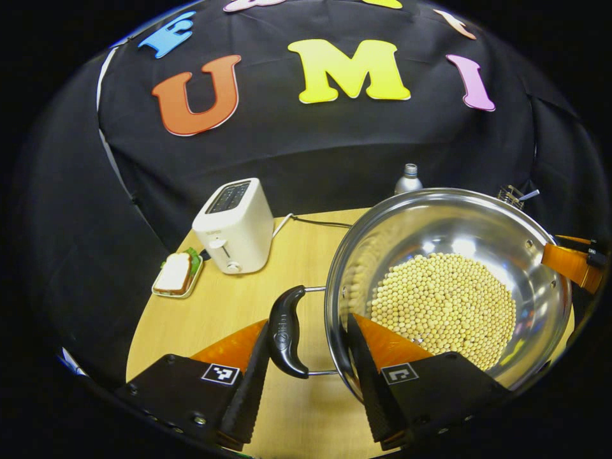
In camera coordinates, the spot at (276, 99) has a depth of 19.5 inches.
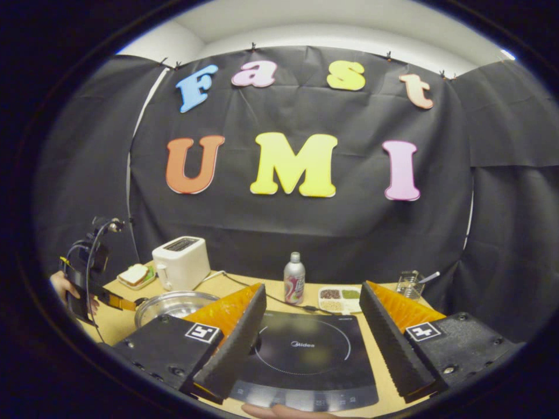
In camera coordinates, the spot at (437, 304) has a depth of 26.1 inches.
